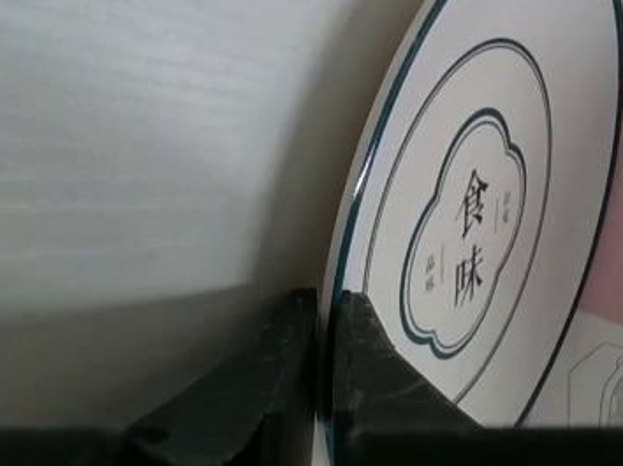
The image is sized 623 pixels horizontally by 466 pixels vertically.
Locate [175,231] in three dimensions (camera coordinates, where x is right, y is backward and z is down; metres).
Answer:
(-0.020, -0.105, 0.000)

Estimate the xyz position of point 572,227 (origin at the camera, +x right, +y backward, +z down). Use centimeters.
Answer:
(10.1, -26.1, -0.2)

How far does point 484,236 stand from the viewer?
206mm

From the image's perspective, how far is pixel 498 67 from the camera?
0.576 feet

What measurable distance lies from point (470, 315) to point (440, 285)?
2.9 cm

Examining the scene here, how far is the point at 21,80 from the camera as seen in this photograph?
0.076 m

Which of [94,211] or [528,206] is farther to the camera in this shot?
[528,206]

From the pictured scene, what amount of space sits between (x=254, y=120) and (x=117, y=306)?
0.037 metres

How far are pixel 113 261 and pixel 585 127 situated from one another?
0.194 meters

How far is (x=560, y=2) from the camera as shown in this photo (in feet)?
0.620

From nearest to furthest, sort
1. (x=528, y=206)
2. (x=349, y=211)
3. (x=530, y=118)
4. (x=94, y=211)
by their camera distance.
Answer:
(x=94, y=211)
(x=349, y=211)
(x=530, y=118)
(x=528, y=206)

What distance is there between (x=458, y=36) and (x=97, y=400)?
0.105 m

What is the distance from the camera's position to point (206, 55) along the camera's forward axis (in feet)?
0.323

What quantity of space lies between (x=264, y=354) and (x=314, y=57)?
0.052m

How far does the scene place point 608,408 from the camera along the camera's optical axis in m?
0.271

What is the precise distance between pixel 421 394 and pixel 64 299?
4.8 cm

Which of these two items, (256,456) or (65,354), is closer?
(256,456)

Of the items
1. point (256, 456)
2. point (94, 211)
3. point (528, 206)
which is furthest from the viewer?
point (528, 206)

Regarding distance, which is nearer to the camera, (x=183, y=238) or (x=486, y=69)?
(x=183, y=238)

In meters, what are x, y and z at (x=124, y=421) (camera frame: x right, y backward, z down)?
(-0.029, -0.109, 0.029)

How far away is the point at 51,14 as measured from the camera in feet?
0.251

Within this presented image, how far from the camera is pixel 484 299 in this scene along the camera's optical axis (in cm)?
22.1

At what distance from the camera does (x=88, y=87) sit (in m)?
0.084
